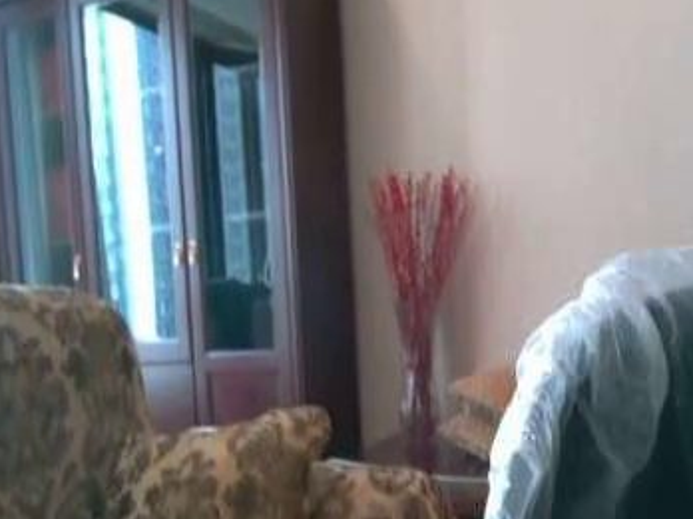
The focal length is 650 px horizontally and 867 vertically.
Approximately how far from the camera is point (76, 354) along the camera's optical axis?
1.28 meters

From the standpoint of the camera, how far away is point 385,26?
2.59 meters

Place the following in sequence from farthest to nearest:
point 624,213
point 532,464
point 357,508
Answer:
point 624,213, point 357,508, point 532,464

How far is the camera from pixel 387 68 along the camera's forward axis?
2.58m

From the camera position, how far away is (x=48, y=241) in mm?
2964

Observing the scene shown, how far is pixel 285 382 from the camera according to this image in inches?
90.25

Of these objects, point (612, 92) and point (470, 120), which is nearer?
point (612, 92)

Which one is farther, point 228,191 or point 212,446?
point 228,191

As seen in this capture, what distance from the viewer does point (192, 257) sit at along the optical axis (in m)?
2.50

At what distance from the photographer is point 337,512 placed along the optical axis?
3.471 ft

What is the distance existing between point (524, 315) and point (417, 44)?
0.88 m

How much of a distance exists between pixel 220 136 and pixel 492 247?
1.03 m

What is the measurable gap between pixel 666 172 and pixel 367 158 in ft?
3.71

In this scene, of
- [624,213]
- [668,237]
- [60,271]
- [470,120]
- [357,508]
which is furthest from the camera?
[60,271]

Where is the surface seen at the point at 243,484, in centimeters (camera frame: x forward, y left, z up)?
(103.8, 15.9, -26.6)

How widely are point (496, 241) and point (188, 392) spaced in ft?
3.99

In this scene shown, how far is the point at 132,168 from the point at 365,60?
0.95 m

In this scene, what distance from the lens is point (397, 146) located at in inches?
100.77

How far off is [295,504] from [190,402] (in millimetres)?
1546

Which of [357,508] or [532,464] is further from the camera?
[357,508]

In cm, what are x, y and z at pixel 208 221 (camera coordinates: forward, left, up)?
(250.4, 49.1, 9.5)

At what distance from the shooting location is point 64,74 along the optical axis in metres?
2.86

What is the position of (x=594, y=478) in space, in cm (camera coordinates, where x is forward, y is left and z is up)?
(22.0, -8.9, -5.9)
